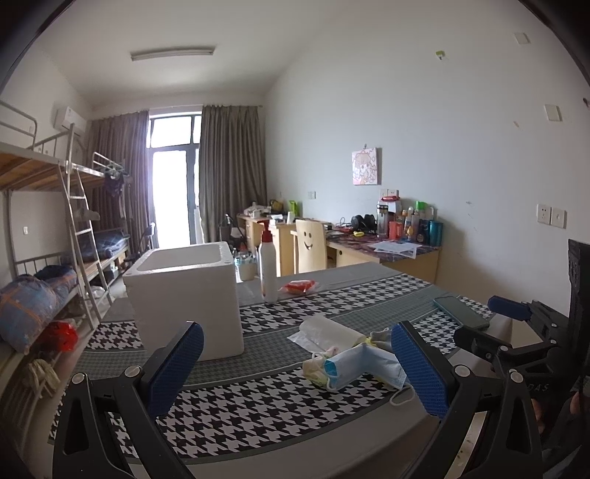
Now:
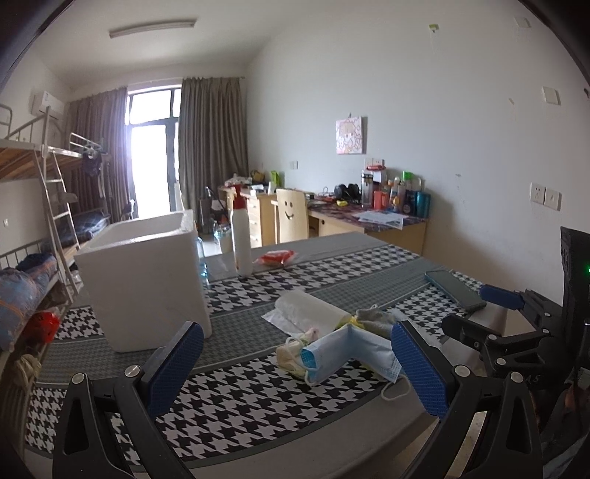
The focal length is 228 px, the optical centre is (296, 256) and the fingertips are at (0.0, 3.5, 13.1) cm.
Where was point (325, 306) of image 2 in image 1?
[344, 329]
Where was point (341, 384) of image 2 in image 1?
[356, 393]
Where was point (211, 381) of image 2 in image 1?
[244, 389]
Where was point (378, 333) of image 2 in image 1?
[389, 350]
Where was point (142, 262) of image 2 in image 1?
[188, 287]
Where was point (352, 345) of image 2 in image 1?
[366, 360]
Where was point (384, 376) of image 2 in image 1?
[392, 385]
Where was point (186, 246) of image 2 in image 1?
[226, 276]
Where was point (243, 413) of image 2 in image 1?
[273, 415]
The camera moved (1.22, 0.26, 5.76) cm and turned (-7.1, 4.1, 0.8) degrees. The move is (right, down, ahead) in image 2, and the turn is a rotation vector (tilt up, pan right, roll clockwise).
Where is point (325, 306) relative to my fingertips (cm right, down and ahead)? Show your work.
In image 1: (344, 329)
Lens distortion: small
Without the rotation = (344, 329) rotated by (7.1, -4.1, -0.8) degrees = (327, 298)
Disparity in y = 298 − 306 = -8 px, too small to triangulate
Depth by eye ≈ 33.8 cm
Right of the camera ≈ 4.4 cm
Down from the camera ≈ 7.6 cm
Offset = (right, down, depth) − fingertips = (4.4, 7.6, 33.8) − (0.0, 3.5, 13.1) = (4.4, 4.1, 20.7) cm
If I closed now, would that point be between the fingertips? no
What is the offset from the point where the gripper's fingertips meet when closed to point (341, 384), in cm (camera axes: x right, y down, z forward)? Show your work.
In image 1: (356, 393)
Lens distortion: too large to triangulate
Depth by eye ≈ 23.1 cm
Right of the camera ≈ 5.2 cm
Down from the camera ≈ 14.9 cm
Offset = (right, down, depth) − fingertips = (5.2, 14.9, 23.1) − (0.0, 3.5, 13.1) = (5.2, 11.4, 10.0) cm
If I closed now, would that point be between the fingertips? no
